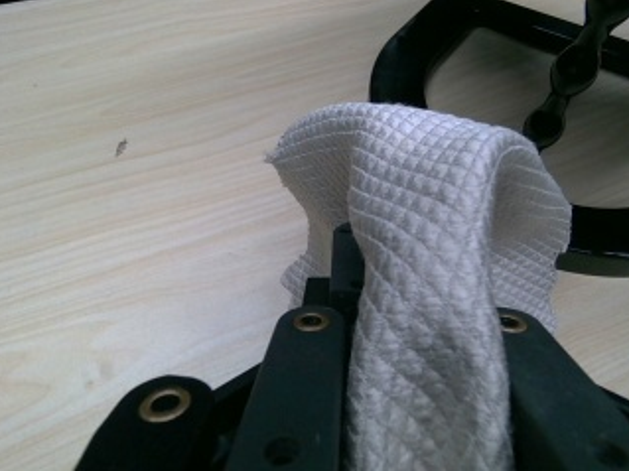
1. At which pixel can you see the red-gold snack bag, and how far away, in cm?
I'd need a view that shows the red-gold snack bag, and this one doesn't.
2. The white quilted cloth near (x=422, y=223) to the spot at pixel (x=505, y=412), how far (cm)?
From the white quilted cloth near (x=422, y=223) to the spot at pixel (x=505, y=412) it is 3.3 cm.
